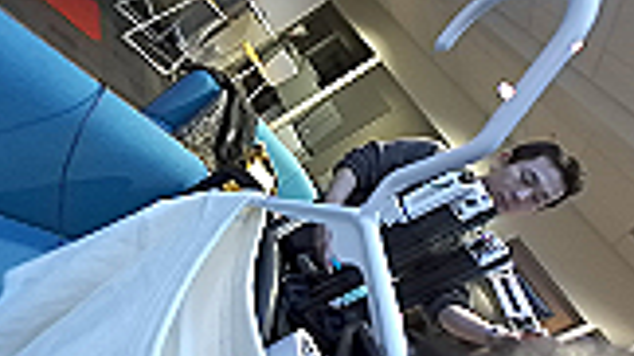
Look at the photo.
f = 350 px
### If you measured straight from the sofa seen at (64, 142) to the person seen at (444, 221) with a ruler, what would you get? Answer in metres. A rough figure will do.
0.83 metres

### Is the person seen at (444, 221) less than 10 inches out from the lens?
no

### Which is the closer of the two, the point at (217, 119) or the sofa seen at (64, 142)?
the sofa seen at (64, 142)

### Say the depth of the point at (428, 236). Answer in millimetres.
844 millimetres

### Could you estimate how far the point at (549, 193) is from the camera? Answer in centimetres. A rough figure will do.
88 centimetres

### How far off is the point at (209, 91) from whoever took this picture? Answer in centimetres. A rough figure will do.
161 centimetres

